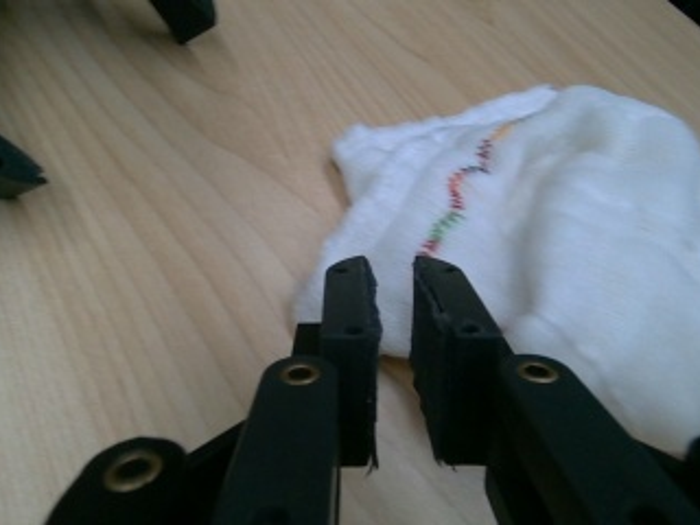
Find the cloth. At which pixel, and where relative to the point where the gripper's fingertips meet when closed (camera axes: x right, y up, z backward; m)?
(598, 252), offset (0.055, 0.011, -0.011)

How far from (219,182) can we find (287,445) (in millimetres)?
120

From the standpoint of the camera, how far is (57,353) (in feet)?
0.391

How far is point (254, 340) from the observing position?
0.439 feet

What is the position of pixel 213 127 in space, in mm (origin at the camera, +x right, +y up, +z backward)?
(-49, 49, -171)

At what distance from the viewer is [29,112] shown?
0.155m

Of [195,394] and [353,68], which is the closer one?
[195,394]

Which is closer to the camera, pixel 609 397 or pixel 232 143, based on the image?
pixel 609 397

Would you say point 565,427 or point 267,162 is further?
point 267,162

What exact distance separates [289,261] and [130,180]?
0.057 metres

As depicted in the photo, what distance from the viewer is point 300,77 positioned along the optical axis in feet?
0.649

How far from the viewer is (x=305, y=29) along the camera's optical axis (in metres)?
0.216

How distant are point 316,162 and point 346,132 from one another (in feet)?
0.059

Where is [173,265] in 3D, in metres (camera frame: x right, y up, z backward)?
(-0.052, -0.001, -0.139)

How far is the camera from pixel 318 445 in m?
0.055

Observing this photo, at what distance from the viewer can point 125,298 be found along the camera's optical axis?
0.430 ft

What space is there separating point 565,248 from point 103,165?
139 millimetres

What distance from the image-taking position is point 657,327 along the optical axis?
0.380ft
